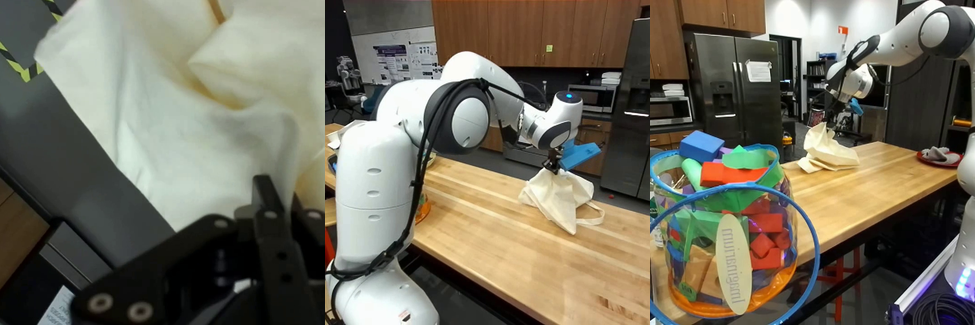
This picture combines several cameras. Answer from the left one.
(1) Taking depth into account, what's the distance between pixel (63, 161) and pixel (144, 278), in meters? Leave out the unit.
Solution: 2.28
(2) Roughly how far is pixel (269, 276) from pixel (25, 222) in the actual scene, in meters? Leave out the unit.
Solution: 2.67
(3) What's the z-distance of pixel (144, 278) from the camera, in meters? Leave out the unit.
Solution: 0.09
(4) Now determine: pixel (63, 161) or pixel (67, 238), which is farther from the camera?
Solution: pixel (67, 238)
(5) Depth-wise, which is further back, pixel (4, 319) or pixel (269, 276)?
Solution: pixel (4, 319)
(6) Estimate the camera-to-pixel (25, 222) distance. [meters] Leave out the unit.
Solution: 2.55
